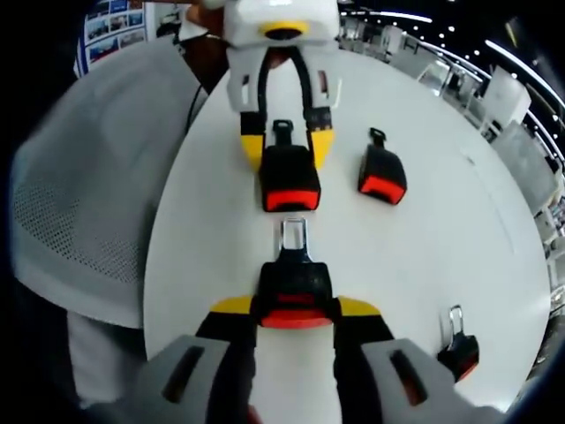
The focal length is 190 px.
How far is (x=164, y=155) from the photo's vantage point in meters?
0.210

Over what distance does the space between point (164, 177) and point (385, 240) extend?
27.4 cm

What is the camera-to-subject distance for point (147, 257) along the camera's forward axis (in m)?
0.134

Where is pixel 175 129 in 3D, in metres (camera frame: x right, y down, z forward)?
(-0.182, -0.138, 0.234)

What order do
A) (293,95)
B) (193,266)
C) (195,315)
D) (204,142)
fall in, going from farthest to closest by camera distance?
(293,95) > (204,142) > (193,266) > (195,315)

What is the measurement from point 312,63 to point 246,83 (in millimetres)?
58

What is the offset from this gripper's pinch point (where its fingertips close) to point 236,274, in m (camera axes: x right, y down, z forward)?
(-0.045, -0.016, 0.011)

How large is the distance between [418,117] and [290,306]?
0.517 meters

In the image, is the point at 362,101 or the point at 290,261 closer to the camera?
the point at 290,261

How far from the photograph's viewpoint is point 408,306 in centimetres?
12.6

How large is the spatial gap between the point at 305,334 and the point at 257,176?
0.155 m

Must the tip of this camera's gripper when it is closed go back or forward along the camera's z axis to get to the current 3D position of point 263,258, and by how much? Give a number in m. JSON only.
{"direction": "forward", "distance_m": 0.020}

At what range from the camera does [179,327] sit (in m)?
0.108

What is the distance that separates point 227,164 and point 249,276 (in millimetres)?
128

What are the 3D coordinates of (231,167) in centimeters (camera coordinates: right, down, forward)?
(-6.4, -5.4, 19.6)

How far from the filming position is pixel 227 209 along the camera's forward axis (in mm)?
167

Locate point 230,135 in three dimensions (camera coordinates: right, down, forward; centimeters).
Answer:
(-8.0, -11.0, 23.0)

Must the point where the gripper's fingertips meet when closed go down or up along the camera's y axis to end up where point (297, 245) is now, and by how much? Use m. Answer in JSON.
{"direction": "up", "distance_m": 0.038}

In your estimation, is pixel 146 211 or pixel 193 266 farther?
pixel 146 211

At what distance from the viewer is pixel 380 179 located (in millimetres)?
165

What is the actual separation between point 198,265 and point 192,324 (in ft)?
0.163

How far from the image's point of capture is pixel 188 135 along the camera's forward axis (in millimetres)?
231

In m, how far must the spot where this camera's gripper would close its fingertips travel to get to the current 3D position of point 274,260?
0.037

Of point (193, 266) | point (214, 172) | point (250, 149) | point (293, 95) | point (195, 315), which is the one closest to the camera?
point (195, 315)

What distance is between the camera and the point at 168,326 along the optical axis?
4.19 inches

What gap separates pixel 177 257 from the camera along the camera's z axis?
139 mm

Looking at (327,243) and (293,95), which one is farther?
(293,95)
